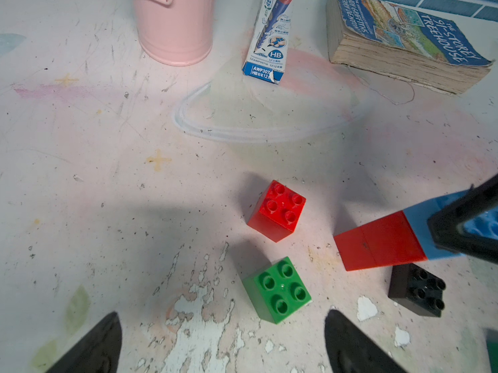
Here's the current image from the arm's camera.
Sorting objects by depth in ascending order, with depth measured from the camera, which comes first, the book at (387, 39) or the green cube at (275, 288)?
the green cube

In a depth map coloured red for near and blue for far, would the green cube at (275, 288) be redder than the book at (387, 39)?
yes

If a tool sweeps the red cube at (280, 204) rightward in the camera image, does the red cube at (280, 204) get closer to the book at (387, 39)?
yes

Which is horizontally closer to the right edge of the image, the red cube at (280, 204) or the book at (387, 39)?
the book

